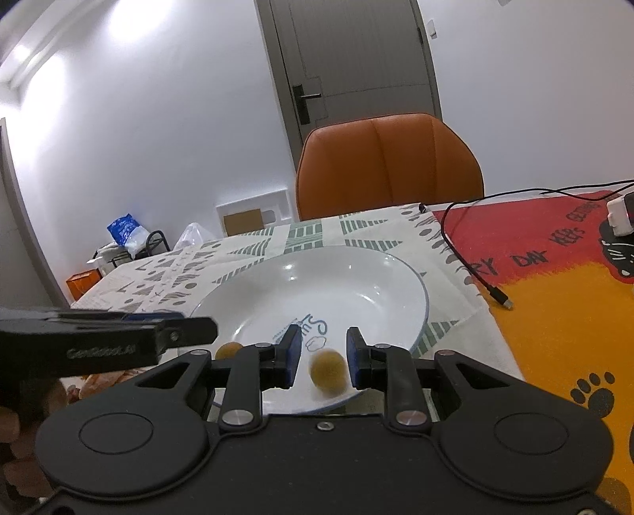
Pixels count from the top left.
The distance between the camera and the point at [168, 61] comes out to 1.30 meters.
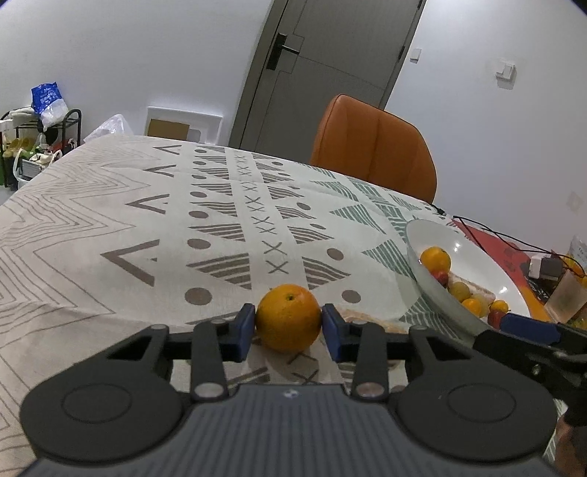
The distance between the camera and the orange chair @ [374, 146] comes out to 0.78 meters.
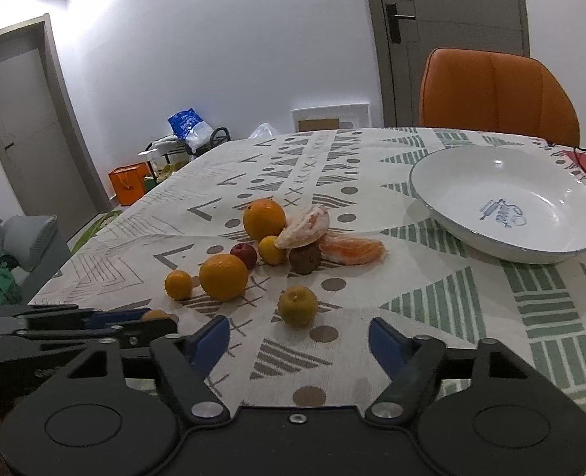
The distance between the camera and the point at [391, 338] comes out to 0.10 meters.
